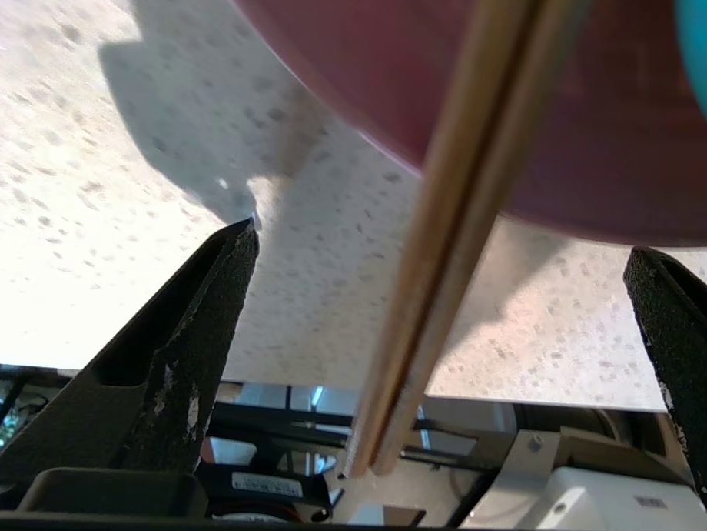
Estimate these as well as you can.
pixel (267, 160) depth ... 120mm.
pixel (8, 419)–pixel (197, 130) distance ... 1090mm.
distance from pixel (38, 81) to pixel (659, 59) ... 123mm.
pixel (197, 130) distance to camera ... 113mm.
pixel (502, 382) range from camera ... 202mm.
straight-line distance pixel (267, 160) to pixel (501, 258) ... 76mm.
depth gap pixel (501, 258) vs pixel (659, 59) ... 56mm.
camera depth of pixel (38, 81) ... 103mm.
